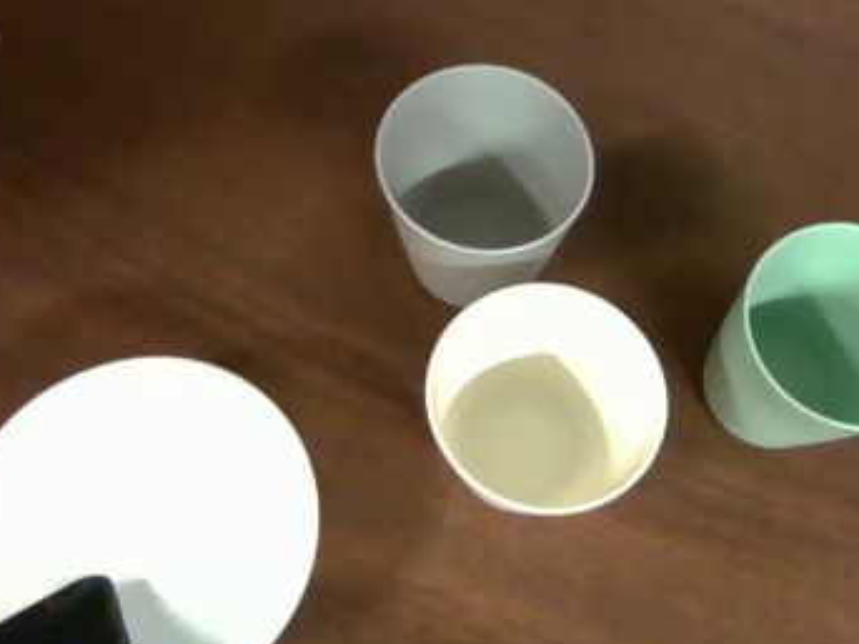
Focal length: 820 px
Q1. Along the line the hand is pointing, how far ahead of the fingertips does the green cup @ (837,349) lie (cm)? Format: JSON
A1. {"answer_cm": 24}

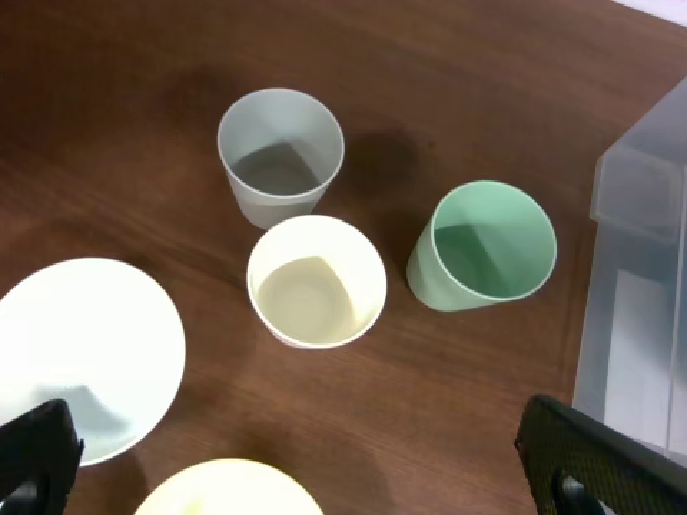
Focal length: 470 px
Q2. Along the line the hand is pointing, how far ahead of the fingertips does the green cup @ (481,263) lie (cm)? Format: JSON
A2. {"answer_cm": 24}

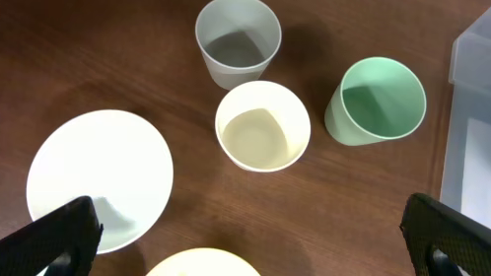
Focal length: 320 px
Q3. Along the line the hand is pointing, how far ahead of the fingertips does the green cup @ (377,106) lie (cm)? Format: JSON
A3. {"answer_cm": 24}

